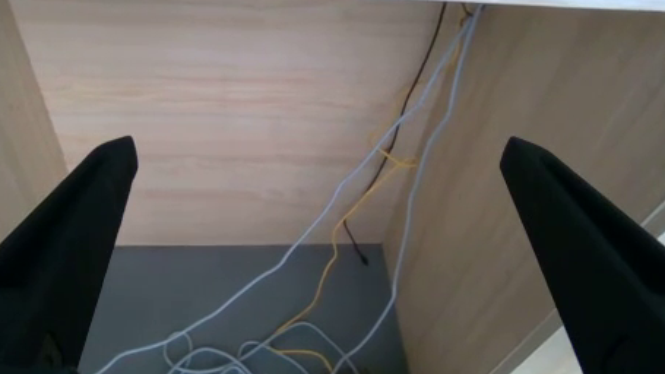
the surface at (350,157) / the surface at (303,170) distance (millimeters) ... 98
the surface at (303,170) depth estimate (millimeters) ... 977
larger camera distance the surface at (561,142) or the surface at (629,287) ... surface at (561,142)
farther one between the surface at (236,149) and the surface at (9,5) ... surface at (236,149)
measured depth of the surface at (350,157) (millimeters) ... 965
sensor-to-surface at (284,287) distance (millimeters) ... 1078
